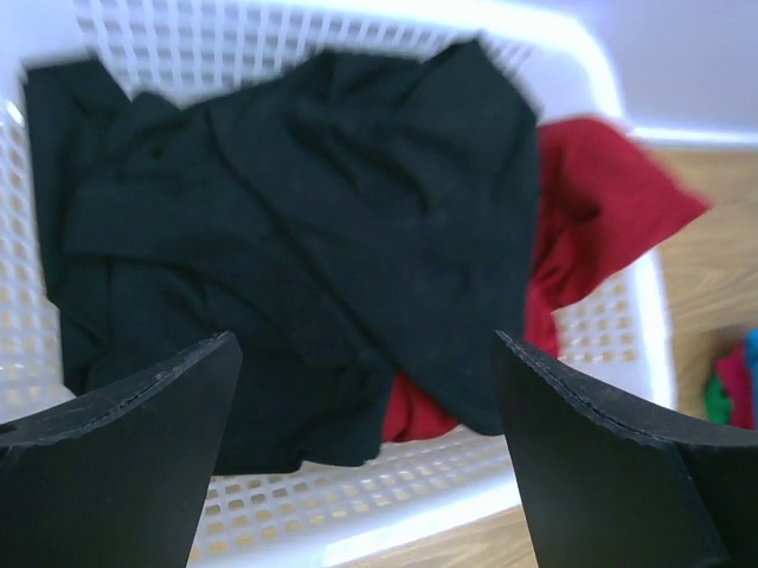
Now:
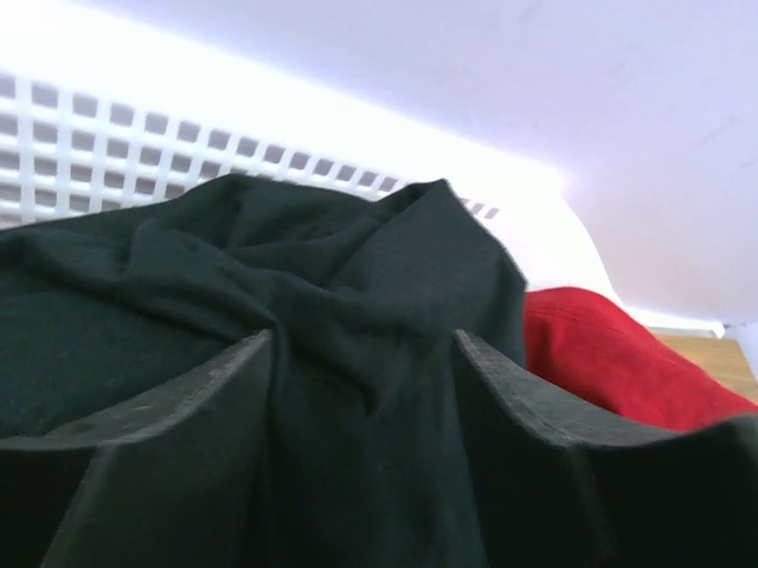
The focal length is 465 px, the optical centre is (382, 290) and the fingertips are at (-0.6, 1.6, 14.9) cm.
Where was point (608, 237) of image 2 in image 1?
[636, 59]
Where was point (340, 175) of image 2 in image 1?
[403, 36]
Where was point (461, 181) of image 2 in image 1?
[500, 25]
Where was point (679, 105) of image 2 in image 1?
out of view
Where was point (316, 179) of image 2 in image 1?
[385, 45]
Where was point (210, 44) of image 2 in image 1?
out of view
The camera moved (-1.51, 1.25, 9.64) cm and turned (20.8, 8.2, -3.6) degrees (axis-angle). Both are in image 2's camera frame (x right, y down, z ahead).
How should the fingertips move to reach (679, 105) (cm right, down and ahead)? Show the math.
Same point in image 1: out of view, so can't triangulate
Depth by eye ≈ 20.1 cm
Right of the camera ≈ 13.0 cm
Down from the camera ≈ -8.1 cm
Offset = (right, down, depth) − fingertips = (13.0, -8.1, 20.1) − (-0.6, 1.6, 14.9) = (13.6, -9.7, 5.2) cm
Would closing now pinch that exact spot? no
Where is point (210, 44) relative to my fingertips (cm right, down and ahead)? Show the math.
Same point in image 1: out of view, so can't triangulate
Depth by eye ≈ 15.0 cm
Right of the camera ≈ -5.6 cm
Down from the camera ≈ -8.1 cm
Offset = (right, down, depth) − fingertips = (-5.6, -8.1, 15.0) − (-0.6, 1.6, 14.9) = (-5.0, -9.7, 0.1) cm
Would closing now pinch that exact spot? no
